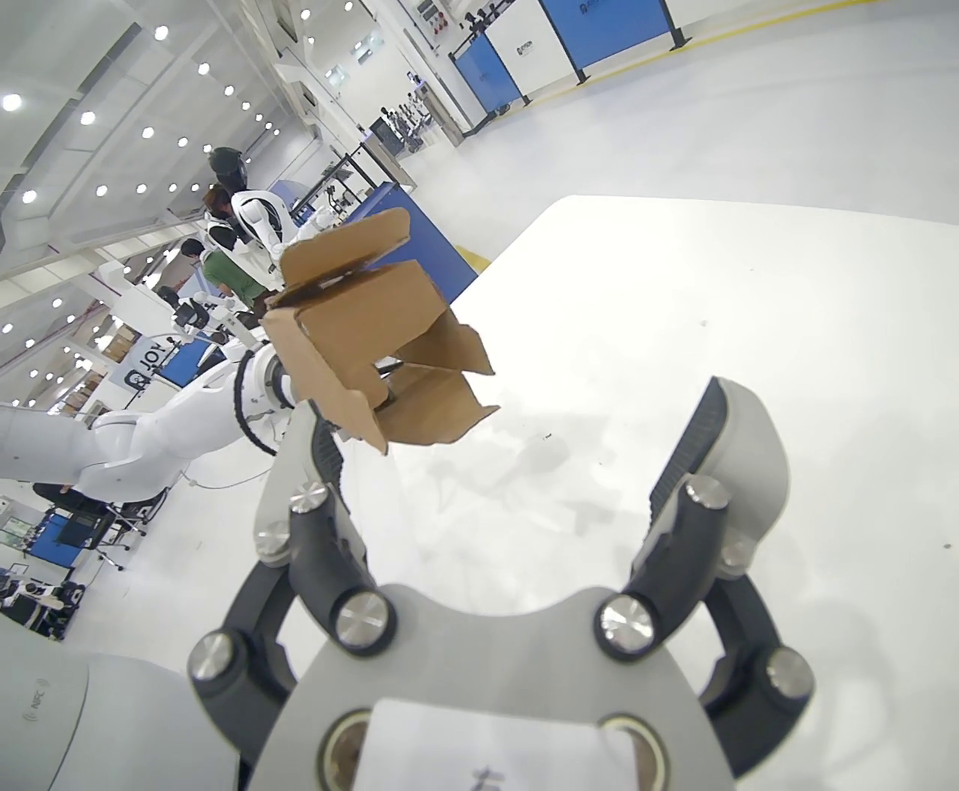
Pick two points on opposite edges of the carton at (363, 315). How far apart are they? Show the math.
Actual size: about 12.7 cm
Endpoints: (322, 233), (427, 444)
Size in pixels = sqrt((427 - 322)^2 + (444 - 233)^2) = 236 px
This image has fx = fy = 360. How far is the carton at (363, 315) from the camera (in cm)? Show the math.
Depth = focal length * actual size / size in pixels = 360 * 12.7 / 236 = 19.4 cm
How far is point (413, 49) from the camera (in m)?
4.835
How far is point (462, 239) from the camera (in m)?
3.063
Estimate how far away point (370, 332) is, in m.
0.188
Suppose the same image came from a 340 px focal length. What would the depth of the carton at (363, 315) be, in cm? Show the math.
Depth = focal length * actual size / size in pixels = 340 * 12.7 / 236 = 18.3 cm
